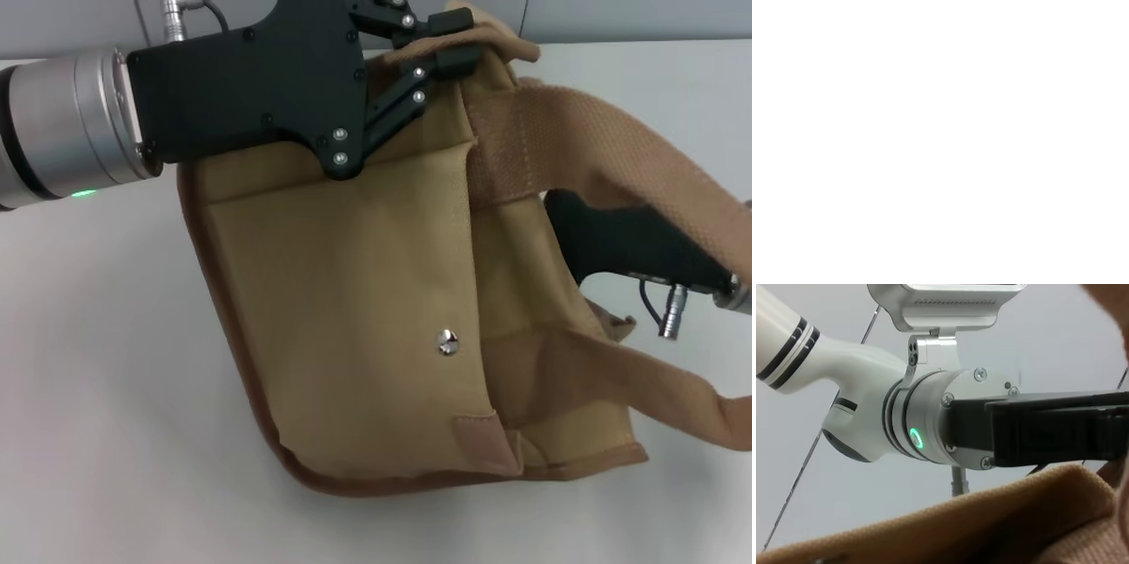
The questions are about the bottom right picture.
(1) What depth would a depth sensor at the camera report for the surface at (x=869, y=424)? A rough figure will do.
Solution: 39 cm
(2) please estimate depth for the surface at (x=758, y=312)
A rough figure will do.
Solution: 40 cm
(3) Which of the surface at (x=795, y=397) or the surface at (x=807, y=383) is the shorter distance from the camera?
Solution: the surface at (x=807, y=383)
(4) If I drew a straight line from the surface at (x=828, y=449) to the surface at (x=869, y=424), how long would it be? A rough figure will do.
Solution: 44 cm
(5) Please give distance of the surface at (x=758, y=312) from the surface at (x=795, y=397). A rough figure will do.
Solution: 39 cm
(6) Guess how far the surface at (x=1119, y=358) is from the lens. A rough figure will do.
Solution: 92 cm
(7) What's the length of the vector from the surface at (x=994, y=336) to the surface at (x=807, y=383)? A rough figure will do.
Solution: 48 cm
